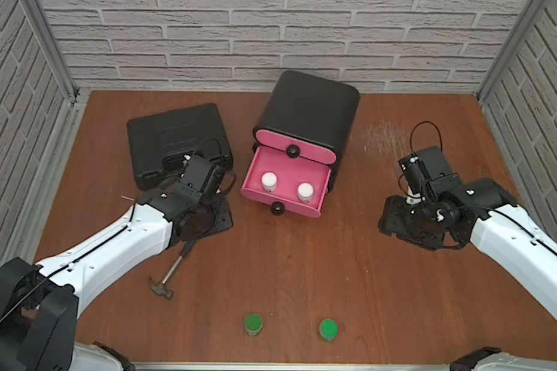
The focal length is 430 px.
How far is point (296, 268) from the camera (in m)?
0.910
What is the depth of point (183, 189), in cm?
68.6
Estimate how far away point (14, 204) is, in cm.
99.4
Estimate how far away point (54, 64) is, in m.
1.155
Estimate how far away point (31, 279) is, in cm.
46.0
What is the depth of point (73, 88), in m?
1.242
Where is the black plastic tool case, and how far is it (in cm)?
(150, 140), 105.6 cm
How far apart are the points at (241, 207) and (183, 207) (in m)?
0.394
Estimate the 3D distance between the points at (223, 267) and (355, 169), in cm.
40.4
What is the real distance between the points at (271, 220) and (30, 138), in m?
0.619
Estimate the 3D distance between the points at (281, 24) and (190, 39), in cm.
24.3
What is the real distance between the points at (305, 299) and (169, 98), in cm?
65.7
